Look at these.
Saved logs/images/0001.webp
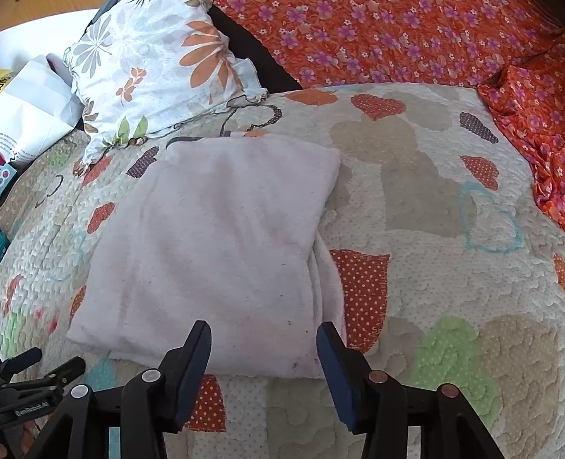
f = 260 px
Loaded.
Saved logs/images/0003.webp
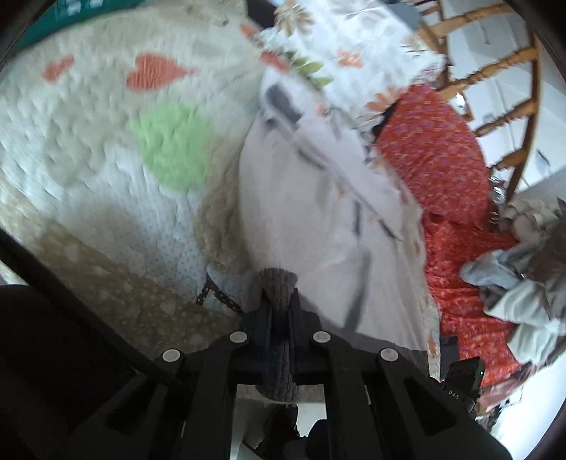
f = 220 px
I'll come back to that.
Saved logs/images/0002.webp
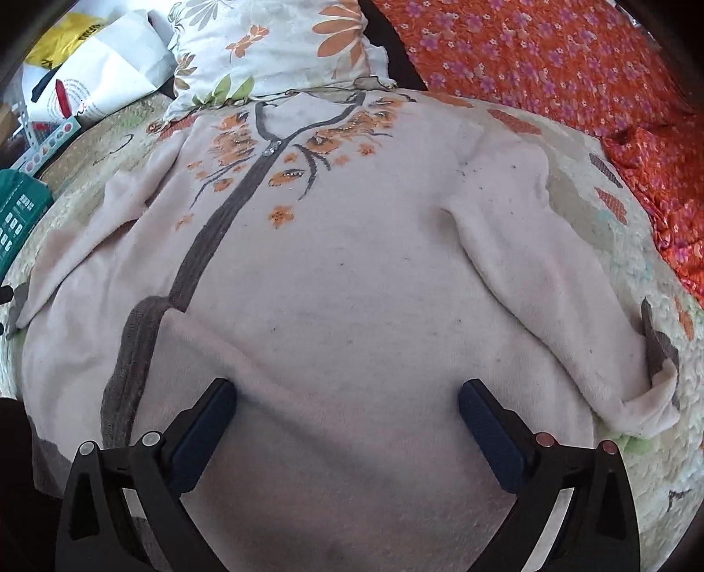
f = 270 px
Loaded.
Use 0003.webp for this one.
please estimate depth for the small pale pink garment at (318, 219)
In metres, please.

0.238 m

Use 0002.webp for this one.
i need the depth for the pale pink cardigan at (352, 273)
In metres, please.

0.134 m

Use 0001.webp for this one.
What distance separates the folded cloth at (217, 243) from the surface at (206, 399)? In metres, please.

0.112 m

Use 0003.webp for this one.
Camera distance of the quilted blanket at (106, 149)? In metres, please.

0.117 m

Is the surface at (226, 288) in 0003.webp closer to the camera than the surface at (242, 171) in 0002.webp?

yes

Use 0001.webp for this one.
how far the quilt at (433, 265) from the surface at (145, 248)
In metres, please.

0.232 m

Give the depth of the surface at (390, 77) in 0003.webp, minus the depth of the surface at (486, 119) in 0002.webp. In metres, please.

0.145 m

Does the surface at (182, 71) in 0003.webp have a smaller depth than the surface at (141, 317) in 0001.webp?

no

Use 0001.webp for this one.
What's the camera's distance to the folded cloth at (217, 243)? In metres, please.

0.174 m

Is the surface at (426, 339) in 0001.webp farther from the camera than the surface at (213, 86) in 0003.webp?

no

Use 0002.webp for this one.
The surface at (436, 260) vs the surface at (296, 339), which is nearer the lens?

the surface at (296, 339)

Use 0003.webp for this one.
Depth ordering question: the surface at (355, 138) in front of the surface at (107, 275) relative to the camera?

no

